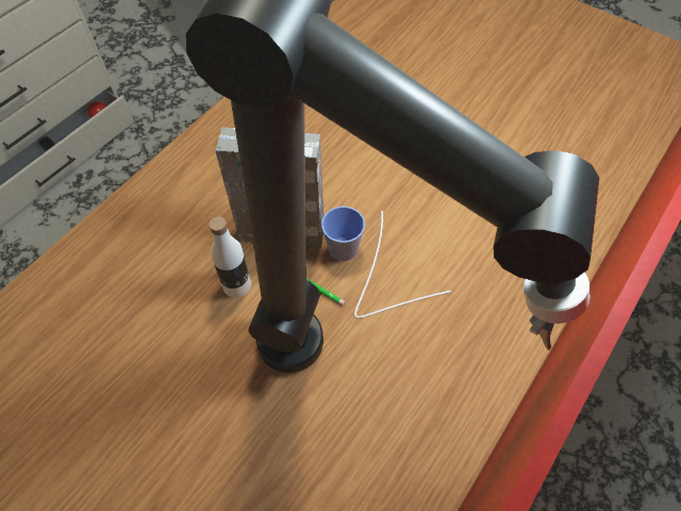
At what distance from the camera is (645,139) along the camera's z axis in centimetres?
148.1

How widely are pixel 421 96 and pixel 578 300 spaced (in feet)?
1.120

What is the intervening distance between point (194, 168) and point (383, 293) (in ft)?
1.820

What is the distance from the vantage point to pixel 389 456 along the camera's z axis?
1.087 m

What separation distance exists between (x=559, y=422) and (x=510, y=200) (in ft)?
0.757

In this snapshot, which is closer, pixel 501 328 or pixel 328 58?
pixel 328 58

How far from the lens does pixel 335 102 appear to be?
557 mm

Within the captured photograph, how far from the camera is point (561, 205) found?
0.618m

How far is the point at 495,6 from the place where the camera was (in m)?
1.749

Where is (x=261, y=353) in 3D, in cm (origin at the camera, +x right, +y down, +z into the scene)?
(-15.3, 19.0, 115.7)

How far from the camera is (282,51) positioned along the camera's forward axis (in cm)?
49.8

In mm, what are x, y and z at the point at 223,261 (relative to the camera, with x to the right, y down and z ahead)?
(-220, 11, 1134)

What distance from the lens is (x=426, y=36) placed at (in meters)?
1.682

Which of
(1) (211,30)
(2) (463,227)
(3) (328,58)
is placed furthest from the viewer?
(2) (463,227)

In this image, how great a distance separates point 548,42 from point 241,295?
3.669ft

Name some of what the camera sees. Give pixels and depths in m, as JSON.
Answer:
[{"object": "bottle", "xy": [229, 260], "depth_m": 1.134}, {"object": "cup", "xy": [343, 229], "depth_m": 1.309}]

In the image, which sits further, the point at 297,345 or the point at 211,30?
the point at 297,345

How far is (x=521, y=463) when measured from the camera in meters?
0.631
